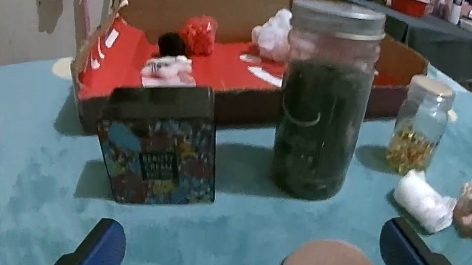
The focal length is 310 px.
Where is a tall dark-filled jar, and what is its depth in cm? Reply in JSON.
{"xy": [327, 100], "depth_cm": 17.3}
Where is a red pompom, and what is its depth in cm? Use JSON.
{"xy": [198, 34], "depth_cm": 40.8}
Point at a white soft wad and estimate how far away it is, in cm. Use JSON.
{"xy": [423, 201], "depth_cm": 19.1}
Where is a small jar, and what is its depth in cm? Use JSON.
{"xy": [421, 130], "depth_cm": 22.0}
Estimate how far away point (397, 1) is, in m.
1.085
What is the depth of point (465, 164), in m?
0.259
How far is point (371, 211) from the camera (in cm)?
20.3
